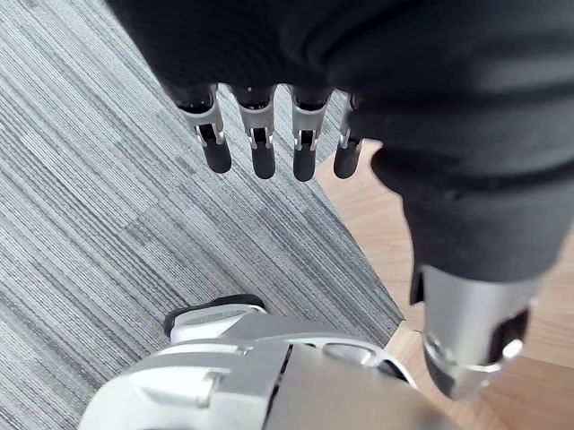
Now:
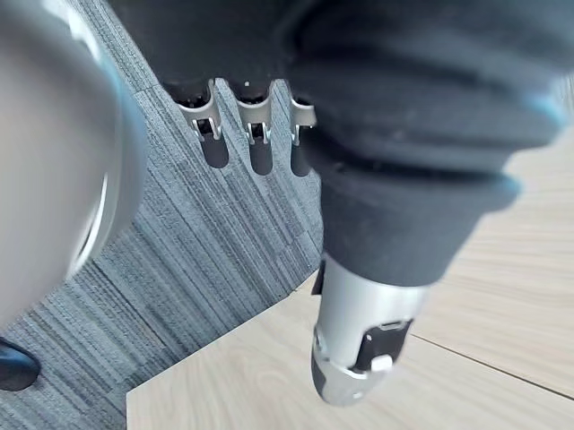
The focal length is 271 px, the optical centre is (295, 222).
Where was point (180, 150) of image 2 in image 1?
[258, 198]
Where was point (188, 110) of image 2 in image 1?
on the gripper
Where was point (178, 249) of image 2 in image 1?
[276, 295]
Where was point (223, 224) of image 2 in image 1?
[312, 261]
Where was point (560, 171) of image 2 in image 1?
out of view
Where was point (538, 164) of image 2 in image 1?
out of view
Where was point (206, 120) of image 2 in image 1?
on the gripper
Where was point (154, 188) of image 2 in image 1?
[243, 240]
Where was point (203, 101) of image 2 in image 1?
on the gripper
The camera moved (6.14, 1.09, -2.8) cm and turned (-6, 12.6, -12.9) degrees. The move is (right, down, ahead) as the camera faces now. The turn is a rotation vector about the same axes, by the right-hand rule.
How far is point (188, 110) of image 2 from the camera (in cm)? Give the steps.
Same point in image 1: it moves with the camera, so can't triangulate
Estimated depth ≈ 12.1 cm
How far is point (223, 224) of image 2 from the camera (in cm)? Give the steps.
Same point in image 1: (312, 261)
Lens distortion: small
Without the rotation = (312, 261) rotated by (6, -12.6, 12.9) degrees = (247, 229)
Disparity in x = 247 - 223 = 24 px
Pixels from centre = 247 - 295 = -48 px
Depth = (focal length * move right - pixels from centre * move ahead) / disparity = (271 * 6.14 - (-48) * (-2.8)) / 24 = (1663.94 - 134.4) / 24 = 1529.54 / 24 = 63.7 cm
